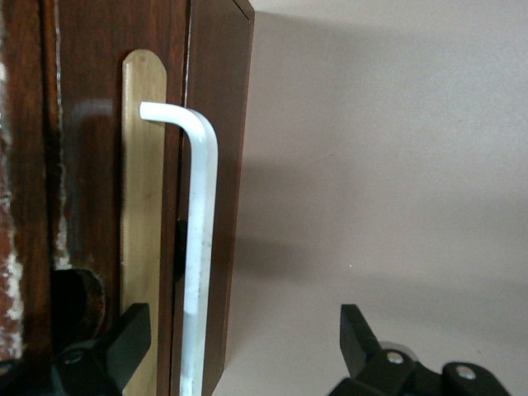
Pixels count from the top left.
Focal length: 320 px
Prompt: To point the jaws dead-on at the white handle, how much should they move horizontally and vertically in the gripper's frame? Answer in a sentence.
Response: The sideways and vertical offset from the gripper's axis to the white handle is 18 millimeters to the left and 96 millimeters up.

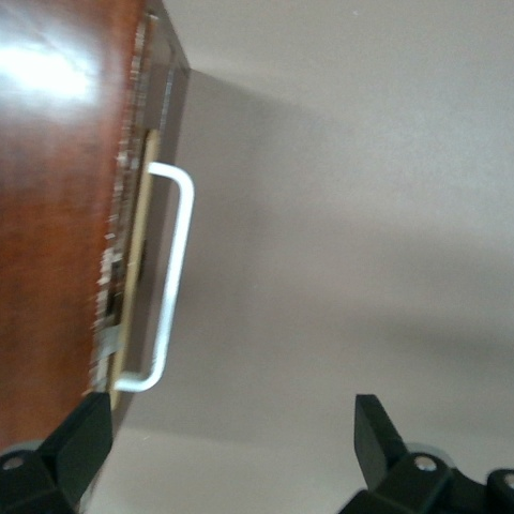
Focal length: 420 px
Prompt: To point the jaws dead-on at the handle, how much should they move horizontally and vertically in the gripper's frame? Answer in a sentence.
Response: The sideways and vertical offset from the gripper's axis to the handle is 42 millimeters to the left and 81 millimeters up.

